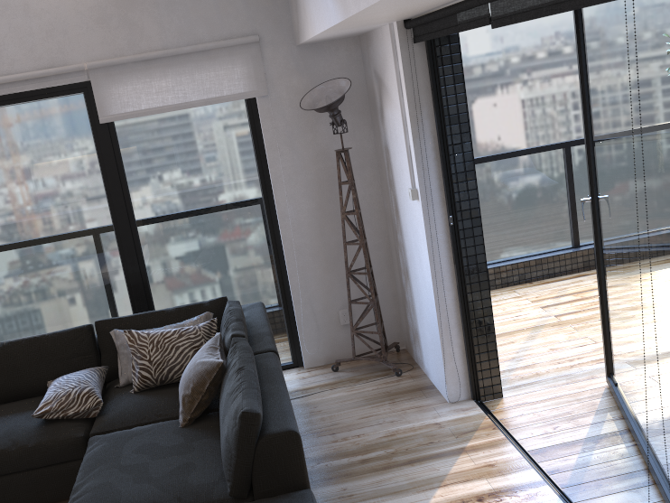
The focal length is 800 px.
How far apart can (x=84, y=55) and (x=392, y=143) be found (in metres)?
1.89

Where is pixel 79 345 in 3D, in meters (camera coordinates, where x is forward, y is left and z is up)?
(4.54, 1.46, -0.54)

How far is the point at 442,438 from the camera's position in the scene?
402cm

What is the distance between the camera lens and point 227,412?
3238mm

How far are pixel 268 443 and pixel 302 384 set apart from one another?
6.66 feet

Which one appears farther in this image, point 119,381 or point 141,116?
point 141,116

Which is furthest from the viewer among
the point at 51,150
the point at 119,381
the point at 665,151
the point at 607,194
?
the point at 51,150

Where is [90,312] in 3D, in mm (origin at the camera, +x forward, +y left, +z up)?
(5087, 1563, -393)

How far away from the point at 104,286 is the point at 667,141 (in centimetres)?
360

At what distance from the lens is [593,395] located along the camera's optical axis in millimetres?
4320

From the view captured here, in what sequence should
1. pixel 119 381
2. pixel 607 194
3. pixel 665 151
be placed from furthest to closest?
1. pixel 119 381
2. pixel 607 194
3. pixel 665 151

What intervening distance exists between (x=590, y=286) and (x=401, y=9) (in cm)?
366

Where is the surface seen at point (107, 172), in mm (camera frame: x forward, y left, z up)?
(4906, 1399, 484)

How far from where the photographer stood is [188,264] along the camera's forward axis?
5128 millimetres

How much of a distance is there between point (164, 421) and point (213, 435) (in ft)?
1.50

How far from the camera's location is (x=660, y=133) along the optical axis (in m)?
2.66

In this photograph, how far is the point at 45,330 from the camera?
16.6 ft

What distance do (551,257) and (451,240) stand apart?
100 inches

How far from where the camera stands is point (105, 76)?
15.6ft

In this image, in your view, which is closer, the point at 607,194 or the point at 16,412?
the point at 607,194

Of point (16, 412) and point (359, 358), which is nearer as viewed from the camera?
point (16, 412)

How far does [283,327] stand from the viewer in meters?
5.31

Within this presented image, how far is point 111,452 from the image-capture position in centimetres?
356
